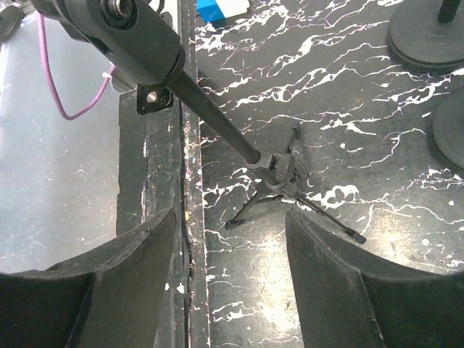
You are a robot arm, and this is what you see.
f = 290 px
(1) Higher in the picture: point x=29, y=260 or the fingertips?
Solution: the fingertips
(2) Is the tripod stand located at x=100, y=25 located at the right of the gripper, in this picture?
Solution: no
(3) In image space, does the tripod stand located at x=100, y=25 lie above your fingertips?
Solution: yes
